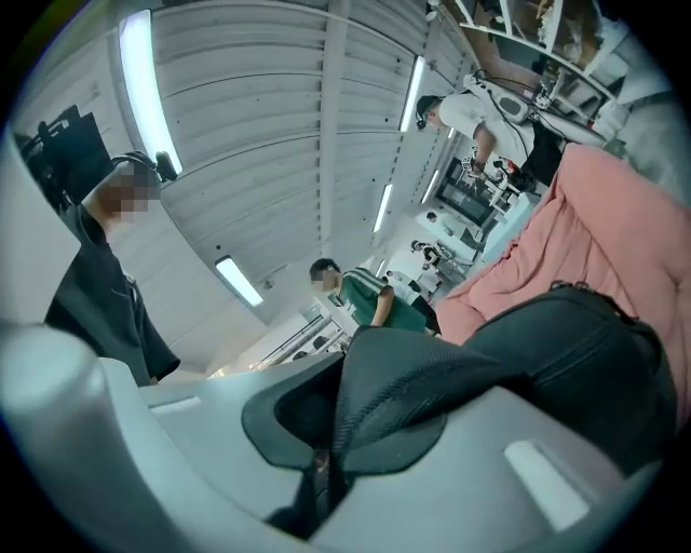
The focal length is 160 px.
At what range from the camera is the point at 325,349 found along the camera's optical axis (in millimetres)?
3134

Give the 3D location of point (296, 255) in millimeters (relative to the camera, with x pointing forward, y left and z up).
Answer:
(3023, 991, 335)

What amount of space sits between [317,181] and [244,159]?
3.653 ft

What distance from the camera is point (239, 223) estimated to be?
5.824 feet

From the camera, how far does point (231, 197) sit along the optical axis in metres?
1.491

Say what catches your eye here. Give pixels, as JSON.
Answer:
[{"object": "black strap", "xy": [400, 388]}]

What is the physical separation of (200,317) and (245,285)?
1.179 m

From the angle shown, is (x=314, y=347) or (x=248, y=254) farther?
(x=314, y=347)

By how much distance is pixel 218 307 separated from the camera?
2.309 m

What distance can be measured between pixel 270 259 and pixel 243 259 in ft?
1.609

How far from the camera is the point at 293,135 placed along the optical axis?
1479 mm

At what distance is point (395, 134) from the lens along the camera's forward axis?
2.496 m

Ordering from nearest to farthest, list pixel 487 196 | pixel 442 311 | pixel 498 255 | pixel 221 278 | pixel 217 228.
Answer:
pixel 442 311, pixel 498 255, pixel 217 228, pixel 221 278, pixel 487 196

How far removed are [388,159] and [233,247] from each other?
325.3 cm

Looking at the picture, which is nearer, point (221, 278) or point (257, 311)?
point (221, 278)

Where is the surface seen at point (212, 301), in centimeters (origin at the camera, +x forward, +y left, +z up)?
(213.8, 216.9, -46.2)

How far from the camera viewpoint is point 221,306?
235.0 centimetres

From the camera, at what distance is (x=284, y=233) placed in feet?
8.103
